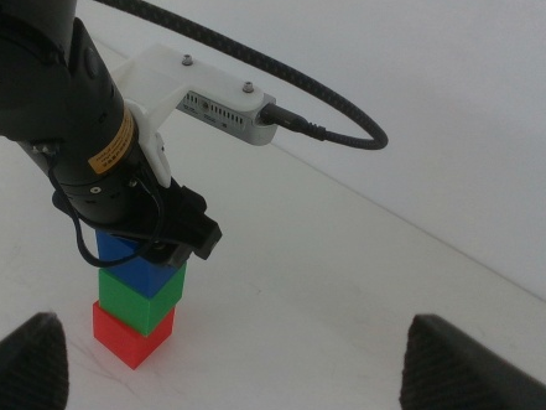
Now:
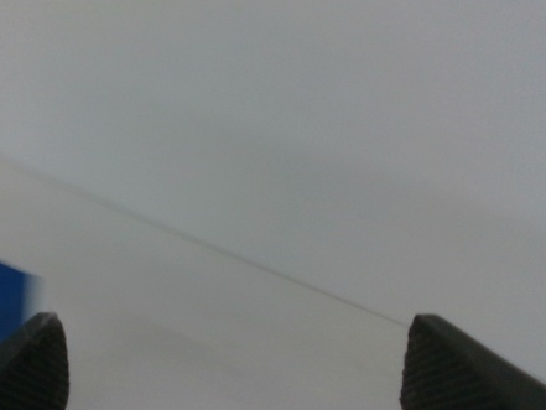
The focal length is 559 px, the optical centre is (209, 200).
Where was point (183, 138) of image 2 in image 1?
[339, 85]
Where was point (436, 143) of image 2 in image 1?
out of view
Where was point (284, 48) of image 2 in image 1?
[467, 7]
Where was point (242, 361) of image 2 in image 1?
[369, 317]
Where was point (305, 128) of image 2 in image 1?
[474, 93]
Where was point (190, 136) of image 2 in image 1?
[346, 85]
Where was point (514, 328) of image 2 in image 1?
out of view
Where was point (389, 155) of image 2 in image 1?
out of view
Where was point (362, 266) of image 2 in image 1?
[509, 240]
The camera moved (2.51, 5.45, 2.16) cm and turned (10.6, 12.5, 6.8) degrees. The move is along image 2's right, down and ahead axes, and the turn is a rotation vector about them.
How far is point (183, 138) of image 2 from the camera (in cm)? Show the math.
Match in image 1: (339, 85)
Lens distortion: small
Without the rotation = (339, 85) rotated by (-10.6, -12.5, -6.8) degrees = (206, 185)
Parallax in y = 185 - 138 = 47 px
Pixels from centre = 185 - 200 = -15 px
Depth = (focal length · move down - pixels from centre · move ahead) / parallax = (559 · 5.45 - (-15) · 2.16) / 47 = (3046.55 - (-32.4)) / 47 = 3078.95 / 47 = 65.5 cm
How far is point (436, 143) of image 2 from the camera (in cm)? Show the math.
Match in image 1: out of view, so can't triangulate
Depth by eye ≈ 53.0 cm
